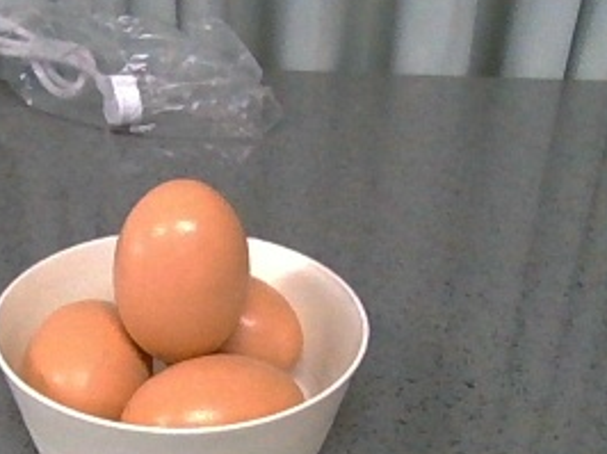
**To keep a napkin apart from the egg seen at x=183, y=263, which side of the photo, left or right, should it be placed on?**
right

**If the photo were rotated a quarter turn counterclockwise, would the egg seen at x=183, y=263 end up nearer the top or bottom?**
bottom

